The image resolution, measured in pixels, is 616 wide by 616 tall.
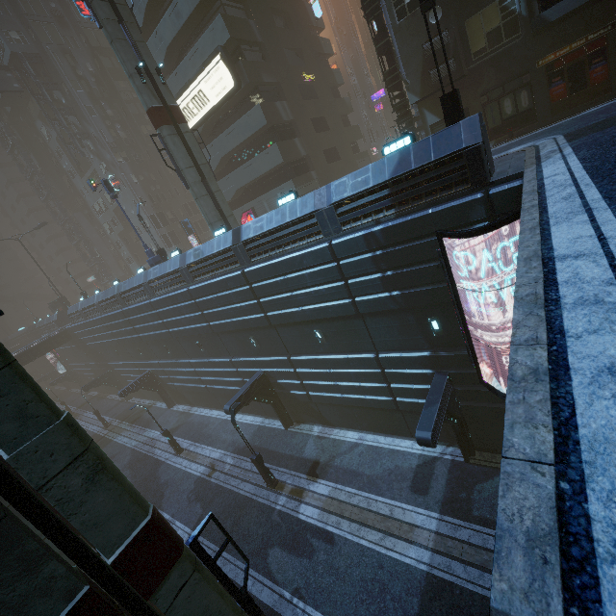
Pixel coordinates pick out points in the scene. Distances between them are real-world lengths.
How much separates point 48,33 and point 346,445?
186ft

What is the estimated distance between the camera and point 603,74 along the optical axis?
1529cm

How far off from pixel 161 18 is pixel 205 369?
29.7 meters

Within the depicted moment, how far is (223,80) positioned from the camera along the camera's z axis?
23.9 metres

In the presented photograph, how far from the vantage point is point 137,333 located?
29.5m

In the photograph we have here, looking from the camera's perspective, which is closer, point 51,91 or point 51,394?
point 51,91

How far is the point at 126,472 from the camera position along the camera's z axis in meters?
26.4

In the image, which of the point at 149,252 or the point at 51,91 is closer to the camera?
the point at 149,252

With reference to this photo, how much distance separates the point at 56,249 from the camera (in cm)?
6625

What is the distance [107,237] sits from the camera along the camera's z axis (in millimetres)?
52250

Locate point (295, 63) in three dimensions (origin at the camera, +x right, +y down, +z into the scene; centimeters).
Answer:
(-121, -2288, 2877)

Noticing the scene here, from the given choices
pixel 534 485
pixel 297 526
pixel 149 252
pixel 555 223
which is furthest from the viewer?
pixel 149 252

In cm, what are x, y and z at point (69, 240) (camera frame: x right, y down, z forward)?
(-4179, -1190, 5403)

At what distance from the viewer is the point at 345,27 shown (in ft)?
151

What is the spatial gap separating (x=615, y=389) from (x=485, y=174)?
944cm

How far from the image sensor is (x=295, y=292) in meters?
15.9

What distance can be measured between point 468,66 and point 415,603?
25.7 metres

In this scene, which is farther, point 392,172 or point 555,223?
point 392,172

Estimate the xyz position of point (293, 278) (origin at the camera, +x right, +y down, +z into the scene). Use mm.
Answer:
(-746, -1468, 15406)

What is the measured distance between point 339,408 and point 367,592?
878cm

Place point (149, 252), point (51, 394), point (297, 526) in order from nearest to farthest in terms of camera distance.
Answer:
1. point (297, 526)
2. point (149, 252)
3. point (51, 394)

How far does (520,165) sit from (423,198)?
3043mm

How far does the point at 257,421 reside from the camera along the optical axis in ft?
81.9
